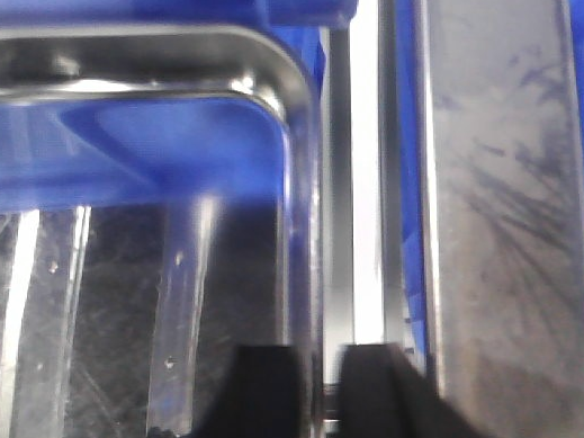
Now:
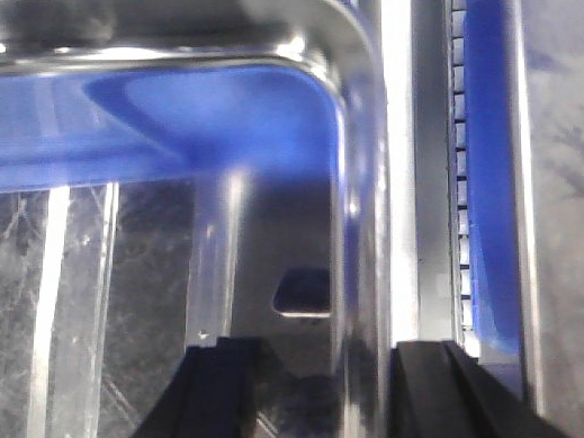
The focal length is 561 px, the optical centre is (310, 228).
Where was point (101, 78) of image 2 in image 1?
[74, 107]
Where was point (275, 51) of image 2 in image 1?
[229, 86]
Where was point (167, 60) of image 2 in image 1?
[135, 95]
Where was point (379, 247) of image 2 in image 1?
[312, 252]
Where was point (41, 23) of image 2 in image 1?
[27, 62]
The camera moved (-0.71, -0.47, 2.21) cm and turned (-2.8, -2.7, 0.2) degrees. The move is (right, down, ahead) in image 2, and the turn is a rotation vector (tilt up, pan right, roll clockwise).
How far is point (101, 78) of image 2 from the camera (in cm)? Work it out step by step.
In image 1: (74, 107)
Lens distortion: small
With the camera's turn undone = (74, 107) rotated by (2.8, 2.7, -0.2) degrees = (102, 81)
Shift in y = 81 − 78 = 3 px, too small to triangulate
Depth ≈ 12.5 cm
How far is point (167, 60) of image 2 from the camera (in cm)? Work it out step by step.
In image 1: (135, 95)
Lens distortion: small
With the camera's turn undone = (135, 95) rotated by (2.8, 2.7, -0.2) degrees = (161, 68)
Shift in y = 68 − 60 = 8 px, too small to triangulate
Depth ≈ 12.0 cm
